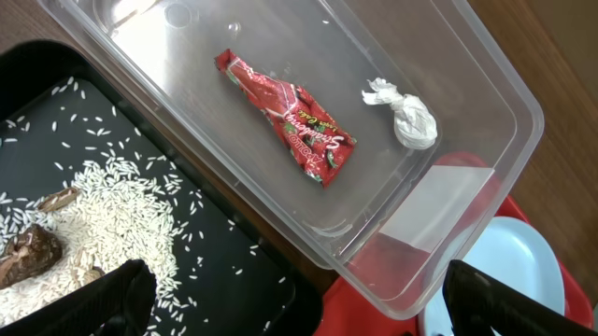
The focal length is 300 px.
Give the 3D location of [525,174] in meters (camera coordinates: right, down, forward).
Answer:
(0.265, 0.006, 0.352)

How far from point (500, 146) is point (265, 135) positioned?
0.18 m

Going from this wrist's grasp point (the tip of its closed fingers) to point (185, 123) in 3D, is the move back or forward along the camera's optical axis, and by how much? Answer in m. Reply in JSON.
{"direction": "forward", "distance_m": 0.065}

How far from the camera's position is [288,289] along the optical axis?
25.8 centimetres

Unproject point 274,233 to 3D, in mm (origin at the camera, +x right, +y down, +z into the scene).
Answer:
(-22, 55, 258)

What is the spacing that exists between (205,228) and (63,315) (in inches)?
7.17

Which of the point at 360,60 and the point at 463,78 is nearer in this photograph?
the point at 463,78

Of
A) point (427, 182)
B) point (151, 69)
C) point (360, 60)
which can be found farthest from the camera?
point (360, 60)

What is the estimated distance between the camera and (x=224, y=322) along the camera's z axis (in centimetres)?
24.3

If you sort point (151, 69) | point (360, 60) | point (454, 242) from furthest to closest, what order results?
point (360, 60) → point (151, 69) → point (454, 242)

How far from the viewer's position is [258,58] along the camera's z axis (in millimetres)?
259

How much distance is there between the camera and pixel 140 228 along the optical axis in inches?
8.89

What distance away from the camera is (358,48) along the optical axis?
286 millimetres

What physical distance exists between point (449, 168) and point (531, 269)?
0.20m

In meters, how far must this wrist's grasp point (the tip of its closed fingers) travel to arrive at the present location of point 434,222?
0.16

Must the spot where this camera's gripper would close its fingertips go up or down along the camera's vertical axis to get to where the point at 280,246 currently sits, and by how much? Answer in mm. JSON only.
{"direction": "down", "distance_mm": 33}

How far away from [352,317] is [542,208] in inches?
10.62

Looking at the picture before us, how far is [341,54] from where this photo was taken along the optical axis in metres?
0.28

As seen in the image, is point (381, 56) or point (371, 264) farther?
point (381, 56)

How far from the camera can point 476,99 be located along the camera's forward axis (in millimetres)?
244

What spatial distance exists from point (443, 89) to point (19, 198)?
1.103 feet

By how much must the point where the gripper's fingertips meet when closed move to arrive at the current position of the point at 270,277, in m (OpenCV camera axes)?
(-0.023, 0.058, 0.159)

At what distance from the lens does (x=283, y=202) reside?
0.26m

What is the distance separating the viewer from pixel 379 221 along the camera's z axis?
27.7cm

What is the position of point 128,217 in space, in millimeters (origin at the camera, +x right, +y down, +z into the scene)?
(-127, 36, 224)

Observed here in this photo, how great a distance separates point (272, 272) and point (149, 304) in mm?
168
